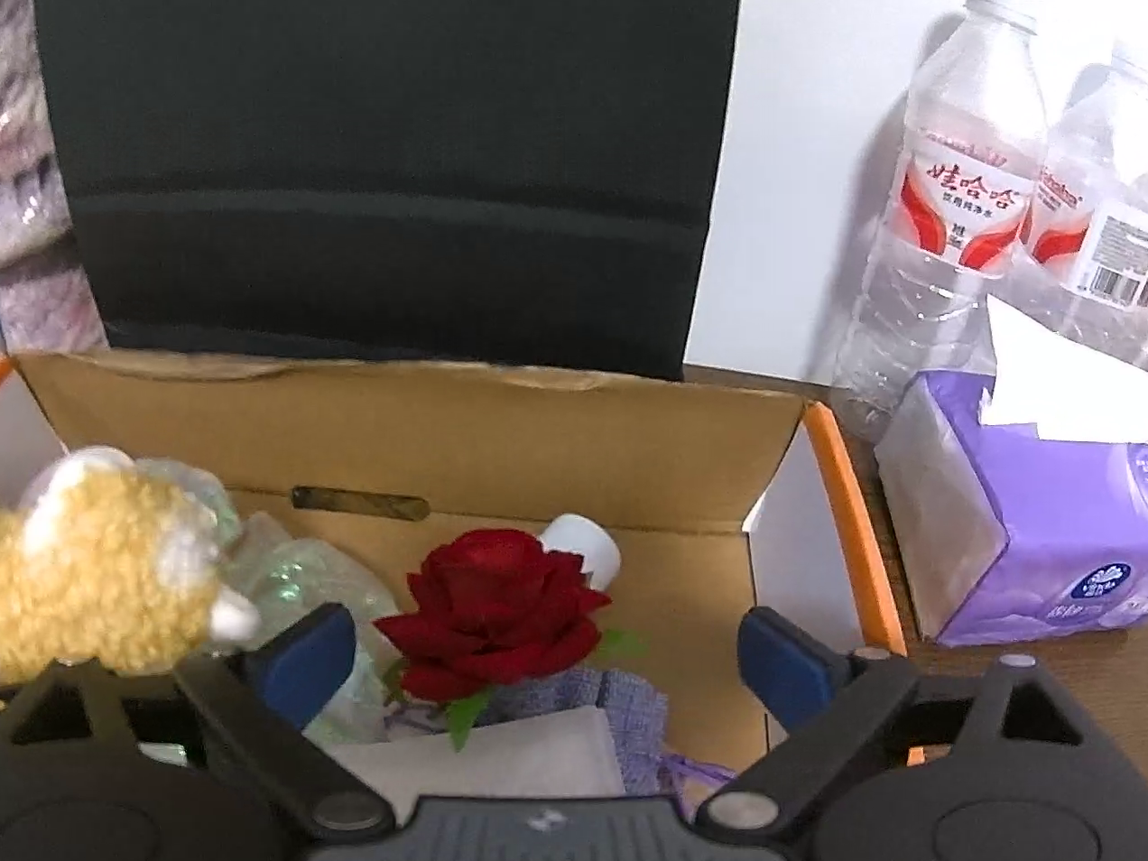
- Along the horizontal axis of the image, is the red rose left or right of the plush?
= right
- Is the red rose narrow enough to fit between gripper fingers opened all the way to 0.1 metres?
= Yep.
